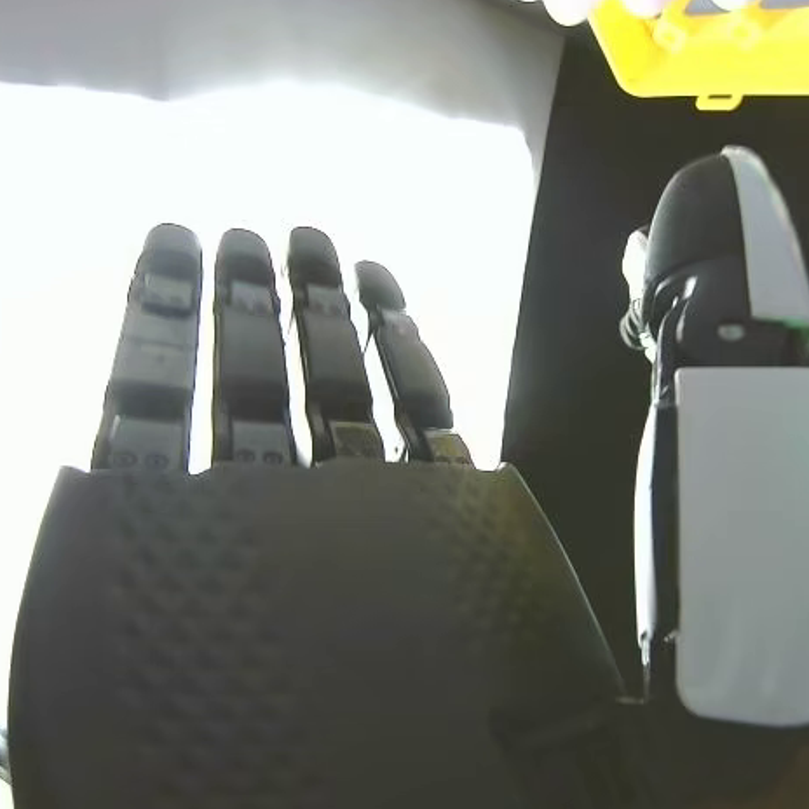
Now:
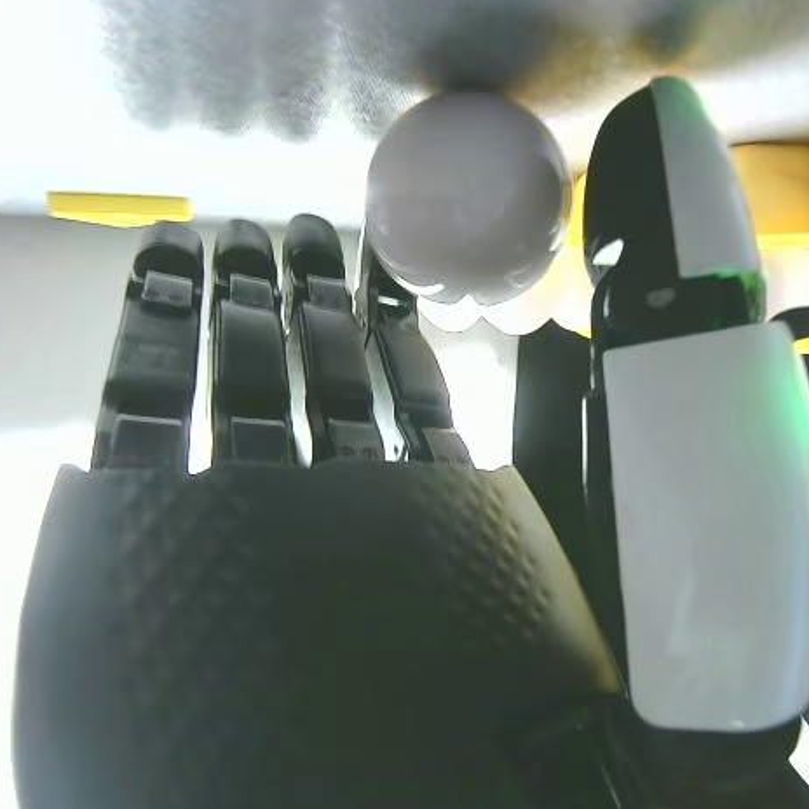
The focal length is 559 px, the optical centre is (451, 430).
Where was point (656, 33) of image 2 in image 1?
out of view
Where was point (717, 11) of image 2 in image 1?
out of view
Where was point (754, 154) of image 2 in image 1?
out of view
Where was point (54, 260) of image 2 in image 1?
out of view
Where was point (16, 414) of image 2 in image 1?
[63, 64]
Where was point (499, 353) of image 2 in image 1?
[526, 137]
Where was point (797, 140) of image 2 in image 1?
out of view
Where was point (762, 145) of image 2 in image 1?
out of view
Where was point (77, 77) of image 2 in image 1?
out of view
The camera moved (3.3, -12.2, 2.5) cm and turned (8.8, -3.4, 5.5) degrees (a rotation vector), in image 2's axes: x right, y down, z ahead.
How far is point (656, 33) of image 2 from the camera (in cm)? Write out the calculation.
Same point in image 1: out of view, so can't triangulate
Depth by eye ≈ 9.3 cm
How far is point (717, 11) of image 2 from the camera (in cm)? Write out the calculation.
Same point in image 1: out of view, so can't triangulate
Depth by eye ≈ 8.5 cm
